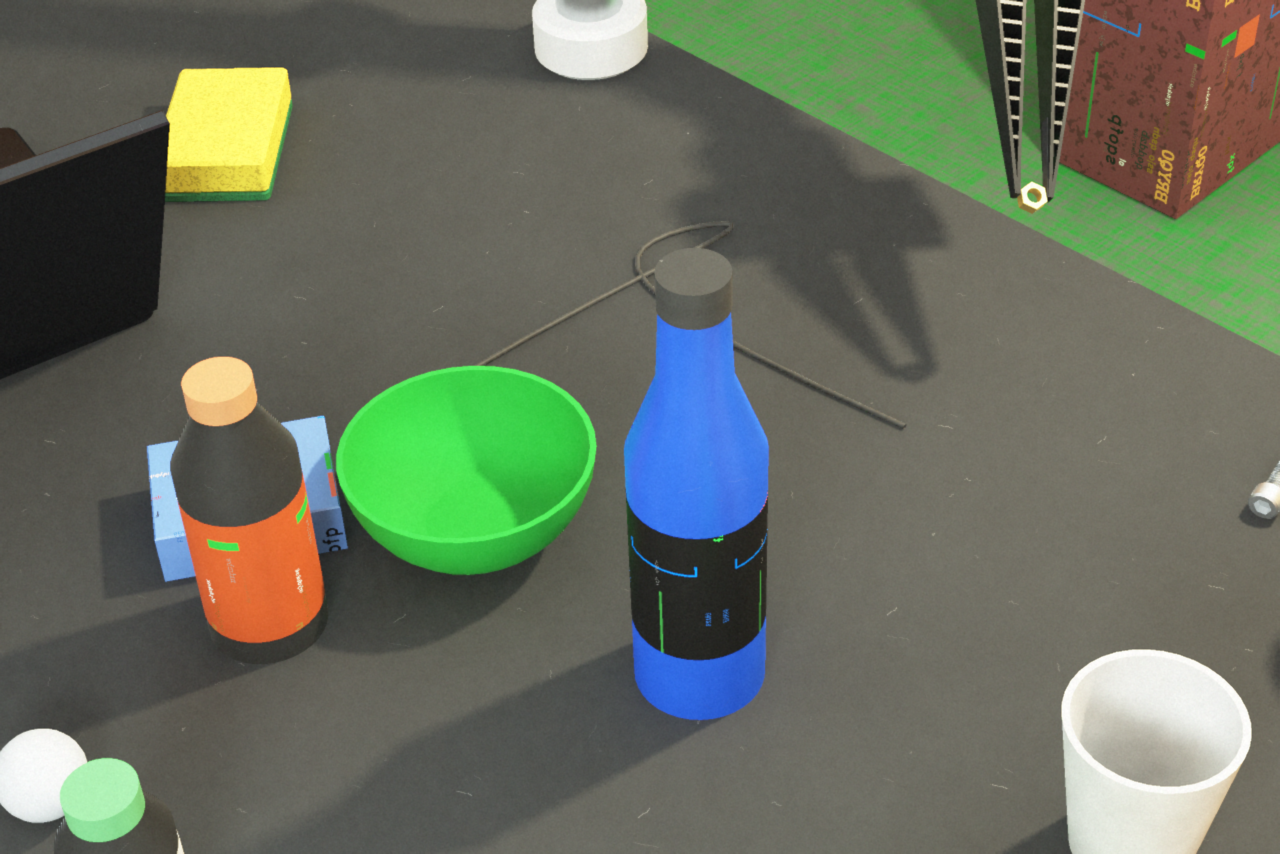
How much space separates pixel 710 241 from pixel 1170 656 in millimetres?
434

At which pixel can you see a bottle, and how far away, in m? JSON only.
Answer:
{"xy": [697, 505], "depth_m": 0.859}

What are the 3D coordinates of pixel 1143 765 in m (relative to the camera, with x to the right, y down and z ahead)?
(0.213, 0.143, 0.896)

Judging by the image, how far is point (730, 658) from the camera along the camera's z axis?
3.037 ft

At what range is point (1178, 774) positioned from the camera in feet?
2.912

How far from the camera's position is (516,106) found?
1.319 meters

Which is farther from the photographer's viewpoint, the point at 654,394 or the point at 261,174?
the point at 261,174

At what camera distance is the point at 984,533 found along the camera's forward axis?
40.56 inches

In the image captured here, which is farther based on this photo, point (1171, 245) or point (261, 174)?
point (1171, 245)

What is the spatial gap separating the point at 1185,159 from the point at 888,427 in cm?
123.3

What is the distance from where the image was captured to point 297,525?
3.092 feet

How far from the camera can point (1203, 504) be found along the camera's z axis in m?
1.041

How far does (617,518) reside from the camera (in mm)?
1045

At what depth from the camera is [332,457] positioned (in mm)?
1085

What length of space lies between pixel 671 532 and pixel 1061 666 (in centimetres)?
21.3

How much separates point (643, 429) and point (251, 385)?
17.3cm

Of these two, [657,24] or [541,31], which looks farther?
[657,24]

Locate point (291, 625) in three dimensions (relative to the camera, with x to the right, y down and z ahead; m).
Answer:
(-0.160, 0.091, 0.971)
